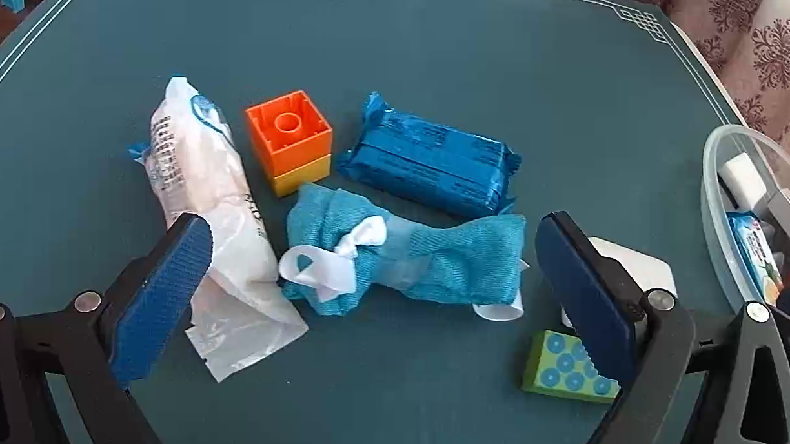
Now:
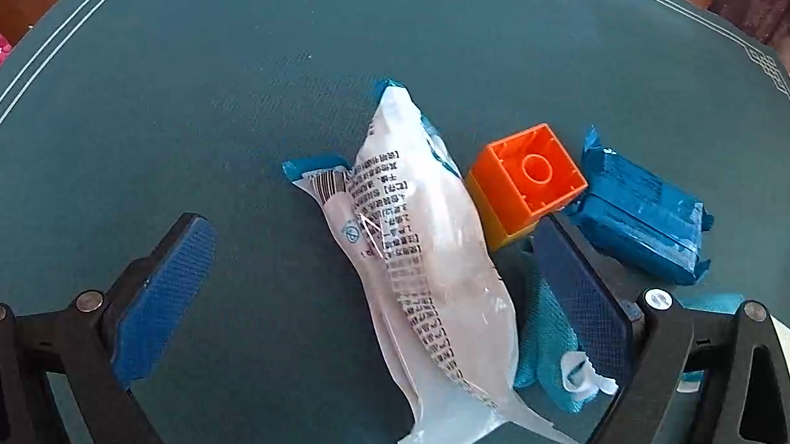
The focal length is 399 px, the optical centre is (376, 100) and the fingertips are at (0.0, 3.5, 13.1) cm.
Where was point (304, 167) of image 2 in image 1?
[141, 148]
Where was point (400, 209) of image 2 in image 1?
[170, 153]
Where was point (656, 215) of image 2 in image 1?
[438, 157]
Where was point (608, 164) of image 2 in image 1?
[386, 120]
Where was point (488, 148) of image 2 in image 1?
[247, 112]
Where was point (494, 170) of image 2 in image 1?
[252, 127]
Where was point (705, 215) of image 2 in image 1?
[509, 156]
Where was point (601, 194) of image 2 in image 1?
[375, 144]
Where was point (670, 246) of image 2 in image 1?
[456, 182]
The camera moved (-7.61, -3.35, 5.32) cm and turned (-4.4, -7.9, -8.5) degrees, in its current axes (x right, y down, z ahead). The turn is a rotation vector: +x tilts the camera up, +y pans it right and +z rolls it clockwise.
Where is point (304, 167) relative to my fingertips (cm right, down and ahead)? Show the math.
In image 1: (141, 148)
Lens distortion: too large to triangulate
Estimated depth: about 16.0 cm
Right of the camera = (x - centre x) * depth / focal length = (304 - 376) * 16.0 / 399 = -2.9 cm
Down from the camera = (y - centre y) * depth / focal length = (167 - 100) * 16.0 / 399 = 2.7 cm
Offset = (right, down, depth) - fingertips = (-2.9, 2.7, 16.0) - (0.0, 3.5, 13.1) = (-2.9, -0.8, 2.9) cm
Is that point where the fingertips would close? no
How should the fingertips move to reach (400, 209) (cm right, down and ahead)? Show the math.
In image 1: (170, 153)
Lens distortion: too large to triangulate
Estimated depth: about 11.5 cm
Right of the camera = (x - centre x) * depth / focal length = (400 - 376) * 11.5 / 399 = 0.7 cm
Down from the camera = (y - centre y) * depth / focal length = (209 - 100) * 11.5 / 399 = 3.1 cm
Offset = (right, down, depth) - fingertips = (0.7, 3.1, 11.5) - (0.0, 3.5, 13.1) = (0.7, -0.4, -1.6) cm
Is that point where the fingertips would close? yes
